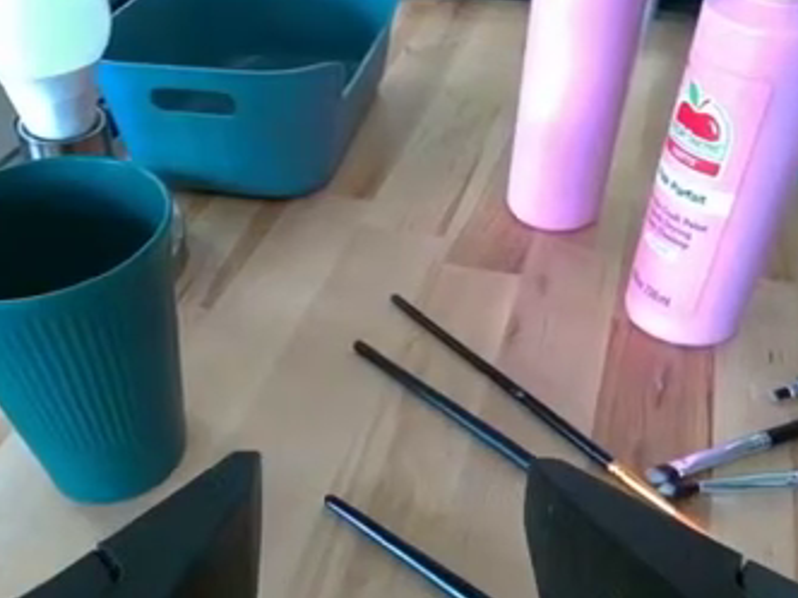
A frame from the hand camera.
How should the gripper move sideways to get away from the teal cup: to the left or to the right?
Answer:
right
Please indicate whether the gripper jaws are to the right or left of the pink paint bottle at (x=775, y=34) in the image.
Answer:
left
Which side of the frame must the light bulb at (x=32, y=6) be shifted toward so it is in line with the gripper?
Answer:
right
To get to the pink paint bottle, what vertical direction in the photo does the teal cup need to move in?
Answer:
up
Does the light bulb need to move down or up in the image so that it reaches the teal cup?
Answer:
down
